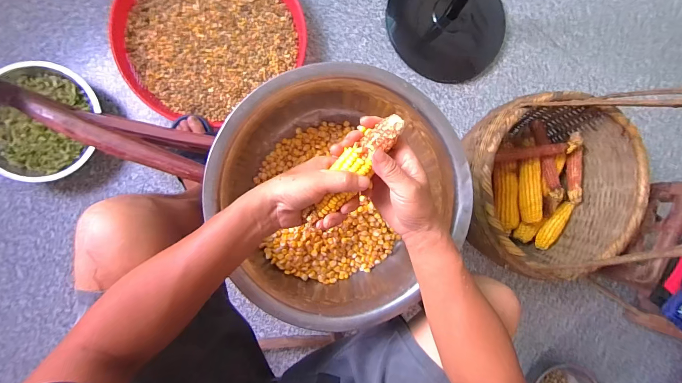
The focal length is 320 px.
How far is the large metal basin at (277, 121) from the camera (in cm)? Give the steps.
Opposite edges: (202, 196), (472, 196)
Actual span: about 39.3 cm
Apparent span = 472 - 202 = 270 px
Distance from the camera = focal length * actual span / apparent span = 320 * 39.3 / 270 = 46.6 cm
